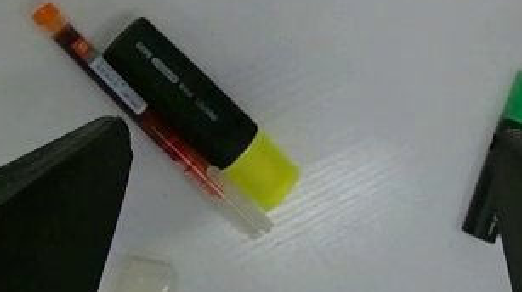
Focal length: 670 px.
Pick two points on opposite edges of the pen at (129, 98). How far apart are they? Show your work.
Actual size ≈ 14.3 cm
Edges: (39, 8), (262, 231)
Apparent size = √((262 − 39)² + (231 − 8)²) = 315 px
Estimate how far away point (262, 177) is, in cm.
30.6
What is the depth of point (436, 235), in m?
0.385
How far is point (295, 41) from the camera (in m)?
0.328
